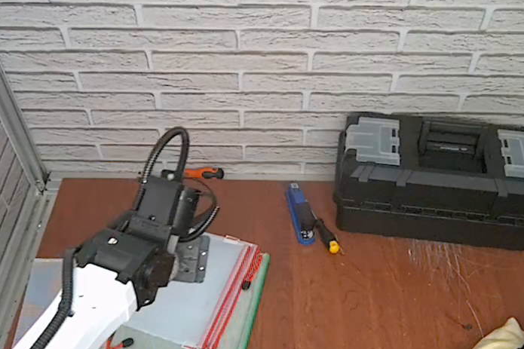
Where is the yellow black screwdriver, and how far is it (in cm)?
(332, 244), 108.7 cm
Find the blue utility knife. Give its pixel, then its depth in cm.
(305, 221), 108.6 cm
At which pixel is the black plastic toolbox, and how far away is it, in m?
(402, 178), 1.000 m
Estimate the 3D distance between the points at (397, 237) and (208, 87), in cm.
49.1
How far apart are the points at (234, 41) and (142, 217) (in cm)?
52.8
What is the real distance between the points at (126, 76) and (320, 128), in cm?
40.9
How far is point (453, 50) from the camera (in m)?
1.03
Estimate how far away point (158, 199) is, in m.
0.62
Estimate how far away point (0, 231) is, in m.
1.11
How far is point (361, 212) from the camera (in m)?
1.04
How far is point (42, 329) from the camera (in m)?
0.49
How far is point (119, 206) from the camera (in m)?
1.18
